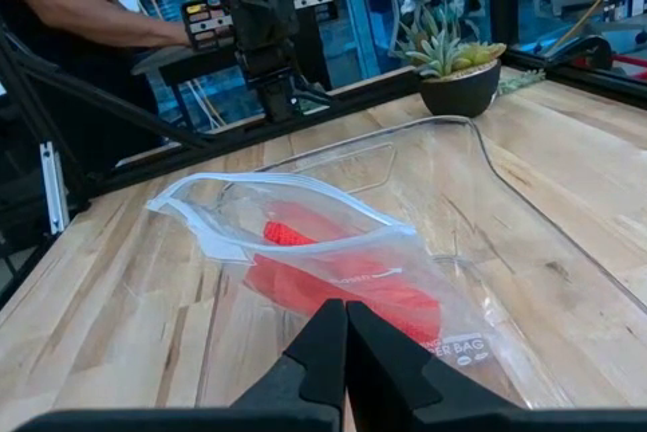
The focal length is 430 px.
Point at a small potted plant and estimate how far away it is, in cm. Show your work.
Location: (456, 65)
Edges: (407, 39), (493, 95)
Size in the image = √((493 − 407)² + (95 − 39)²) = 103 px
True size ≈ 12.9 cm
Distance from the camera = focal length × true size ÷ size in the image = 430 × 12.9 ÷ 103 = 53.9 cm
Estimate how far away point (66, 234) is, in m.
0.631
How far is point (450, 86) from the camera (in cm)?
52.2
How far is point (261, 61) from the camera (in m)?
0.651
